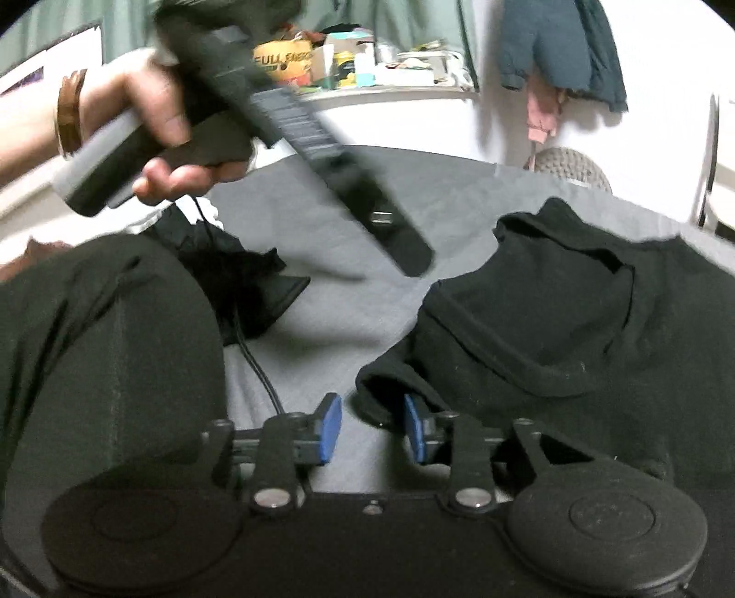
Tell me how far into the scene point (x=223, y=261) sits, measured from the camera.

29.4 cm.

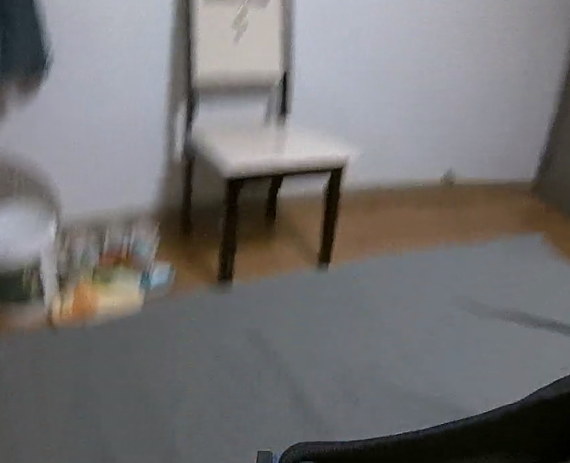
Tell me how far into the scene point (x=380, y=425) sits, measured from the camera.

46.8 cm.

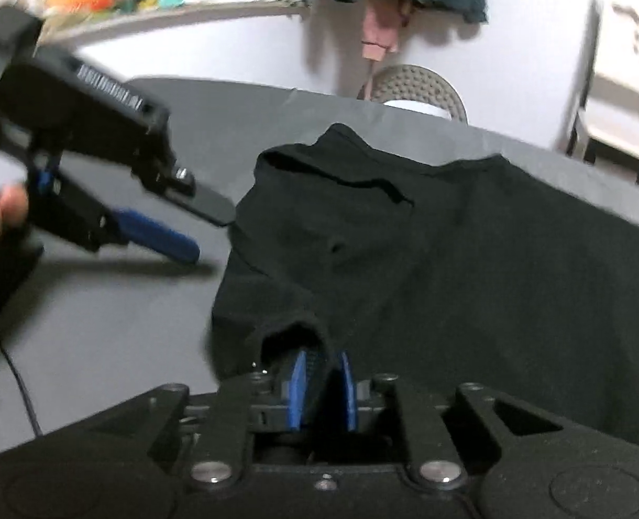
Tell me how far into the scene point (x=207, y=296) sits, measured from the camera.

25.9 cm.

